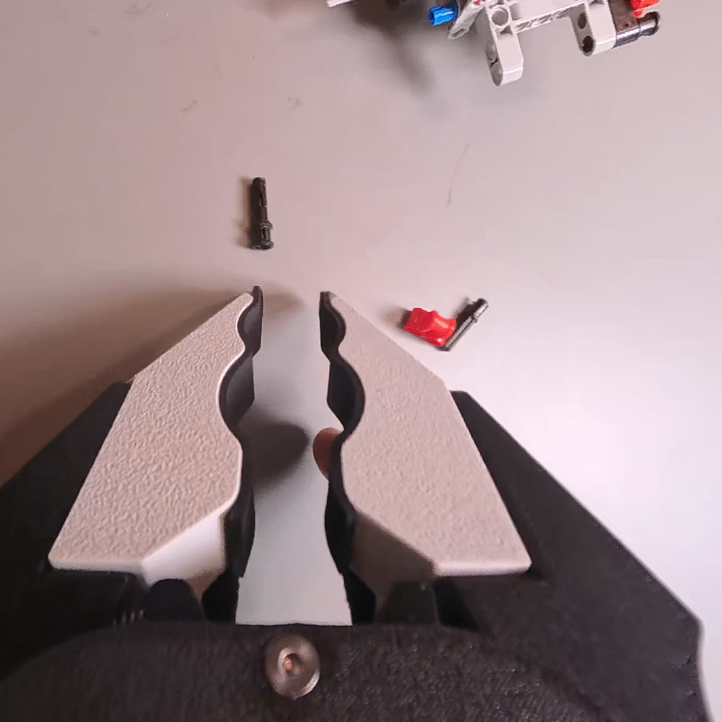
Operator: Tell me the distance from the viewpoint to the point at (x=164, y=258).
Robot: The point at (x=164, y=258) lies at roughly 14.4 cm from the camera.
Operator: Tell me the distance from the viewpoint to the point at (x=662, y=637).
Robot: The point at (x=662, y=637) lies at roughly 6.4 cm from the camera.
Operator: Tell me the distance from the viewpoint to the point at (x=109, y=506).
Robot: The point at (x=109, y=506) lies at roughly 6.6 cm from the camera.
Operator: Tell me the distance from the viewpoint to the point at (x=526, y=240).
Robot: The point at (x=526, y=240) lies at roughly 19.2 cm from the camera.
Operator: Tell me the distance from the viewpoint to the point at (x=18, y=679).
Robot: The point at (x=18, y=679) lies at roughly 4.5 cm from the camera.
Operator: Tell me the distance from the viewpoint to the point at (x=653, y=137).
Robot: The point at (x=653, y=137) lies at roughly 21.6 cm from the camera.
